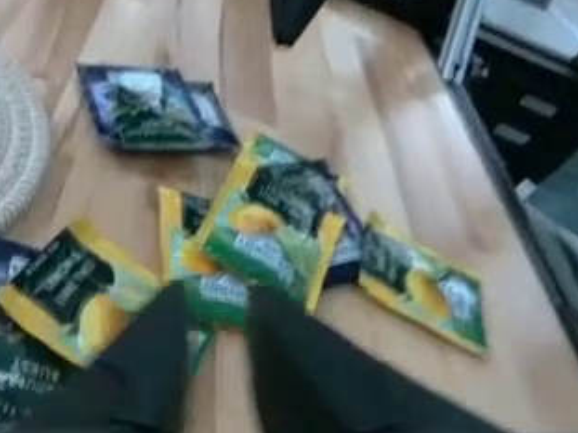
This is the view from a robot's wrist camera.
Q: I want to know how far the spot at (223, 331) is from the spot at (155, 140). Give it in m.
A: Approx. 0.115 m
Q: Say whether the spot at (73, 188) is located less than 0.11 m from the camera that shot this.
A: No
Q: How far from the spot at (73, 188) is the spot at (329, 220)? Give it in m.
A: Approx. 0.138 m
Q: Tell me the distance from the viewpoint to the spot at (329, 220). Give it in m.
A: Approx. 0.332 m
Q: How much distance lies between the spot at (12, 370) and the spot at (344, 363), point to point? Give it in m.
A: Approx. 0.147 m
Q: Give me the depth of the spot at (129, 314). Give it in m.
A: Approx. 0.223 m
